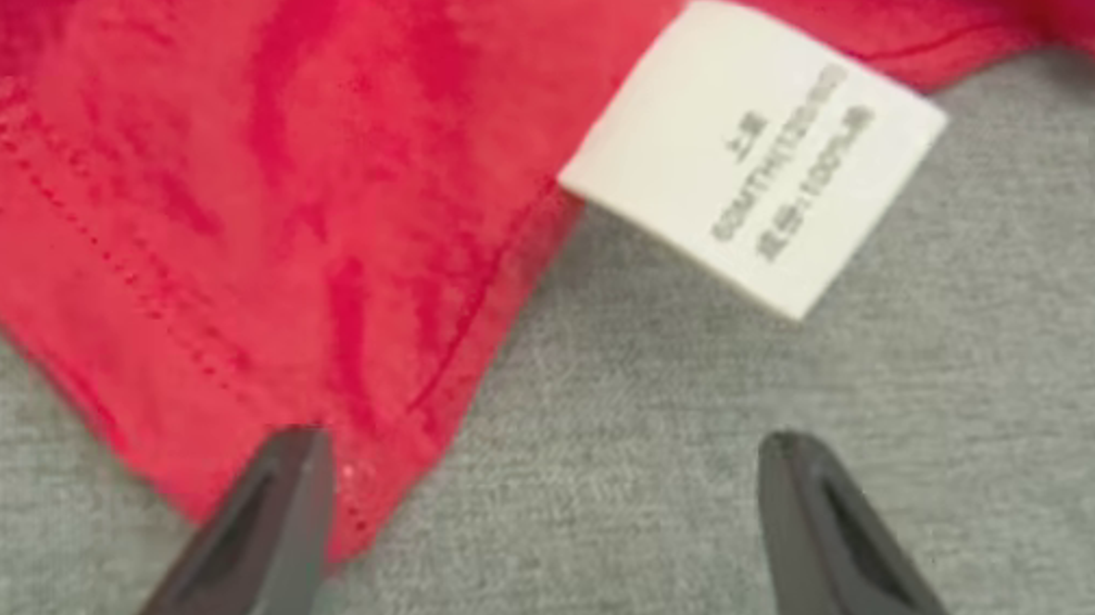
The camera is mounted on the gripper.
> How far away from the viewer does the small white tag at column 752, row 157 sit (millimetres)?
Roughly 104 millimetres.
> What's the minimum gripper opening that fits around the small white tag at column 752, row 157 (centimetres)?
Something like 3.0 centimetres.
